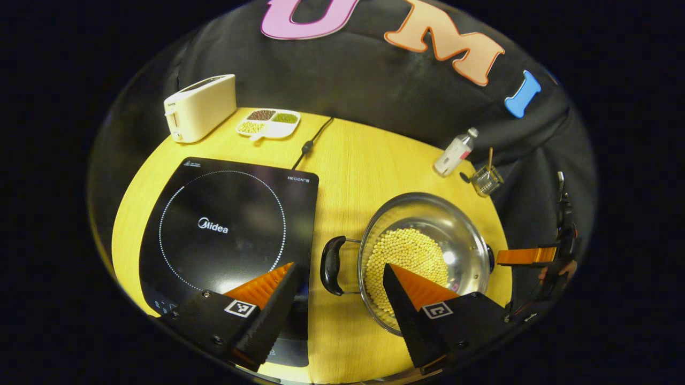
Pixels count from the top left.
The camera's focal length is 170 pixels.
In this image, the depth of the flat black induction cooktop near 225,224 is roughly 18 cm.
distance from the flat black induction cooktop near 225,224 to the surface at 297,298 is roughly 13 cm
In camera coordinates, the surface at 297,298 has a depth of 15 cm.
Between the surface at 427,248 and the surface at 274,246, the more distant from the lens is the surface at 427,248.
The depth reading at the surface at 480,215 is 39 cm.
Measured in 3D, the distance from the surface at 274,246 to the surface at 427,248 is 25 cm.
